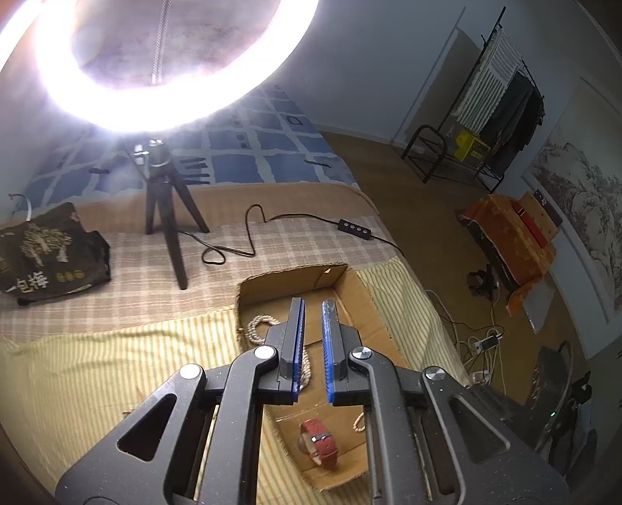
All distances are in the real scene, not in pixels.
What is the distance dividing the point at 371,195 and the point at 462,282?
68.5 cm

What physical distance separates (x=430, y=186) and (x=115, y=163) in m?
1.887

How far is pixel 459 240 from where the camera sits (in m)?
1.303

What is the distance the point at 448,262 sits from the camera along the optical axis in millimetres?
1122

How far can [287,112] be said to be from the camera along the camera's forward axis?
0.895 metres

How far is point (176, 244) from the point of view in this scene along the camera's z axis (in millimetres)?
281

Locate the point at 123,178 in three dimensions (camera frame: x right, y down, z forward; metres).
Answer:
(-0.418, -0.148, 0.396)

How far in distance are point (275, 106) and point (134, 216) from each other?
31.89 inches

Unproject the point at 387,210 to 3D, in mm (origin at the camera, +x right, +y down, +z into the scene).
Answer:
(408, -186, 1236)

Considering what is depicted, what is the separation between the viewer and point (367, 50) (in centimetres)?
120.0

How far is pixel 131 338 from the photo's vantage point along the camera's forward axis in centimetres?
22.8

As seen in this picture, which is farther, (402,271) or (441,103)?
(441,103)

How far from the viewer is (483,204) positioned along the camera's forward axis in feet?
4.216

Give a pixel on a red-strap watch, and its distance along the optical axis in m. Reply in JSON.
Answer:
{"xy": [319, 445], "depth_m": 0.178}

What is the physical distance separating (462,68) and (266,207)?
2296 millimetres

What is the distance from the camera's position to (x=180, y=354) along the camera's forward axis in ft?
0.802

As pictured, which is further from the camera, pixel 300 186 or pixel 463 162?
pixel 463 162

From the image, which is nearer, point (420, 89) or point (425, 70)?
point (425, 70)
